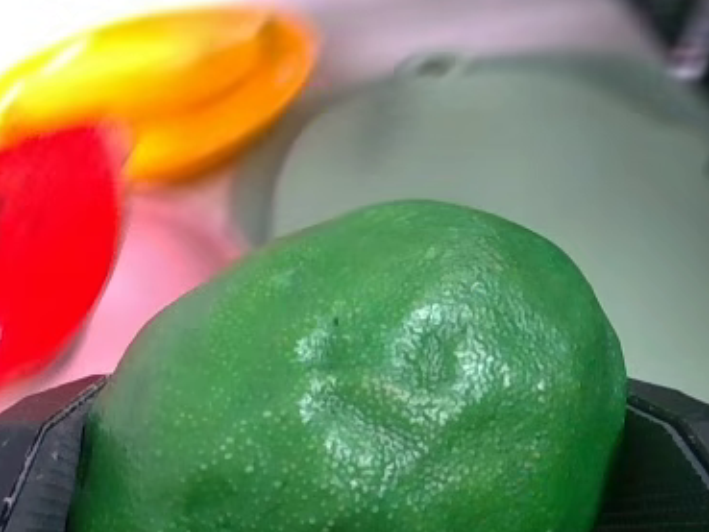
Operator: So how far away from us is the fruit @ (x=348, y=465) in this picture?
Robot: The fruit @ (x=348, y=465) sits 7 cm from the camera.
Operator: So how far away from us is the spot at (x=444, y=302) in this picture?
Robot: The spot at (x=444, y=302) sits 8 cm from the camera.
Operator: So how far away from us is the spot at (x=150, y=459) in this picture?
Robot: The spot at (x=150, y=459) sits 7 cm from the camera.
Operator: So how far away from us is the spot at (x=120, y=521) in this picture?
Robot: The spot at (x=120, y=521) sits 7 cm from the camera.
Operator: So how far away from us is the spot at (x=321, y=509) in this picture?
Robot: The spot at (x=321, y=509) sits 7 cm from the camera.
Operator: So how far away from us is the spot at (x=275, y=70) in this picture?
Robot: The spot at (x=275, y=70) sits 40 cm from the camera.
